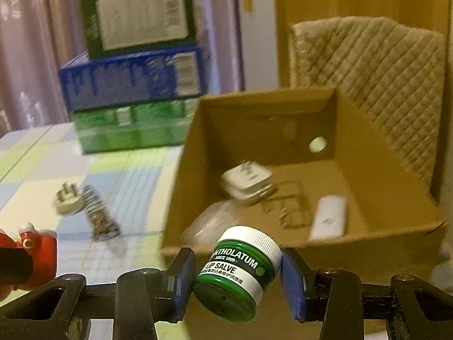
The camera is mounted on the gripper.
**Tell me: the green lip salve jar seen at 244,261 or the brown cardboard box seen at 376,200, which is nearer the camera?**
The green lip salve jar

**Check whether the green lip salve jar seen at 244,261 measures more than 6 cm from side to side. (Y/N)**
N

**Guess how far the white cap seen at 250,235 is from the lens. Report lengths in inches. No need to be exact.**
5 in

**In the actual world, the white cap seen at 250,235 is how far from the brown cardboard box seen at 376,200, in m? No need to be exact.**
0.29 m

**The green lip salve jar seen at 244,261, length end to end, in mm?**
37 mm

